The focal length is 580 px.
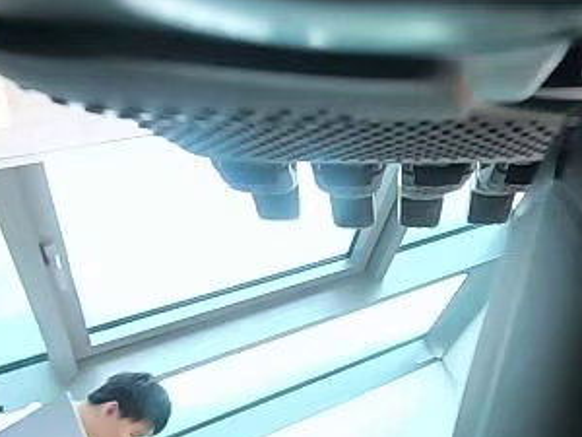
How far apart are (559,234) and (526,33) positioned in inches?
0.68

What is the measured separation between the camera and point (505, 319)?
0.188 feet

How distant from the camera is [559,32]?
4.6 cm

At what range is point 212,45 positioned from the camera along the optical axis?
0.05 m

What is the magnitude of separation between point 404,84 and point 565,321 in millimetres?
26

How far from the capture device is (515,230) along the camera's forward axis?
0.06m

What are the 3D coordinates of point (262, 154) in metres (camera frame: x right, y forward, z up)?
(-0.004, 0.084, 0.009)

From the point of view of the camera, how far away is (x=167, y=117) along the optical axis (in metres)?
0.07

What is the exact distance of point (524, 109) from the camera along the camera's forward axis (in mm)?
57

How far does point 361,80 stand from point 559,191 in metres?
0.02

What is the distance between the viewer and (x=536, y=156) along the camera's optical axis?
7.1 centimetres

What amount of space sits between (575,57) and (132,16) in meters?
0.04

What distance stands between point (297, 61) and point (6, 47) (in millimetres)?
27

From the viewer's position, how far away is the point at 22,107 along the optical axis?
3.035 feet

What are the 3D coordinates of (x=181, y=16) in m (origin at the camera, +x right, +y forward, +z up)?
(-0.008, 0.052, 0.016)

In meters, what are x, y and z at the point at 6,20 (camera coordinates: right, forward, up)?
(-0.024, 0.057, 0.016)

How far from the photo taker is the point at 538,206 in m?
0.06

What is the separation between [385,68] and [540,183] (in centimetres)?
2.0
